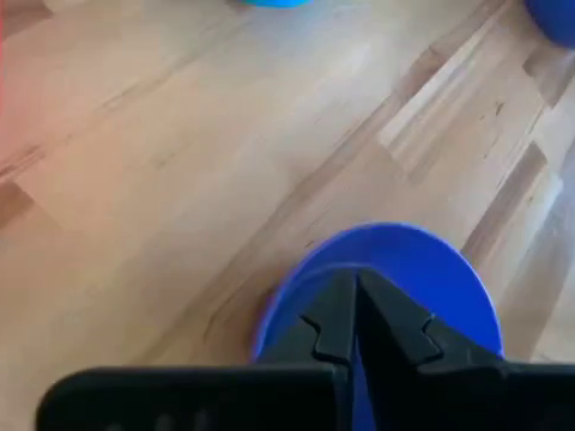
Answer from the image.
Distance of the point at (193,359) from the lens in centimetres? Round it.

16 cm

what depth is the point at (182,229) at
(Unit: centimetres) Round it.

17 cm

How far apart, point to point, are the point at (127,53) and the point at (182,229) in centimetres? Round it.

8 cm

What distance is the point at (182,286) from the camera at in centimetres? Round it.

17 cm

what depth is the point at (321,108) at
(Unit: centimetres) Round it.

21 cm

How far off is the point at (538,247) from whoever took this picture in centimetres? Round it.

25 cm

